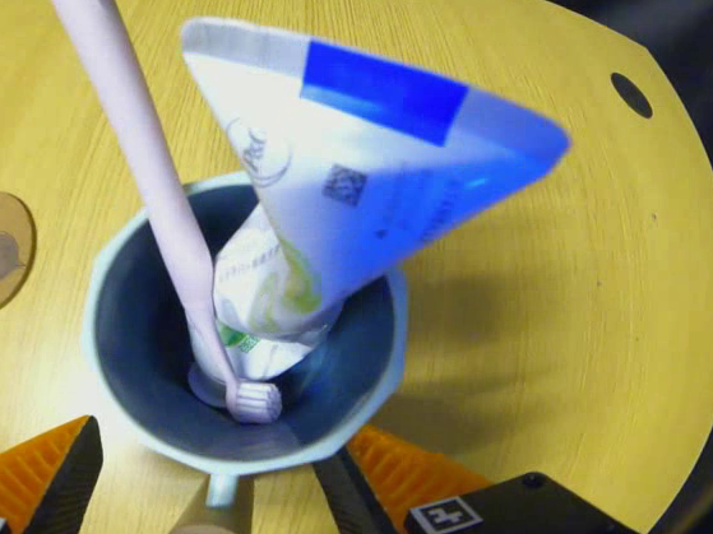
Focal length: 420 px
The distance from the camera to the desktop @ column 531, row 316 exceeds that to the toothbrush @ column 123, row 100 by 151 millimetres.
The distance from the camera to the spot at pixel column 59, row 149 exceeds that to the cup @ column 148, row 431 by 107 millimetres.
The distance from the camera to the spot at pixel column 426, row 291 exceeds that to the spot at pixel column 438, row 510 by 130 millimetres.
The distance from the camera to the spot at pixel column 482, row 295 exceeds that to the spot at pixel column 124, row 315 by 118 millimetres.
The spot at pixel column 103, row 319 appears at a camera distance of 86 millimetres.
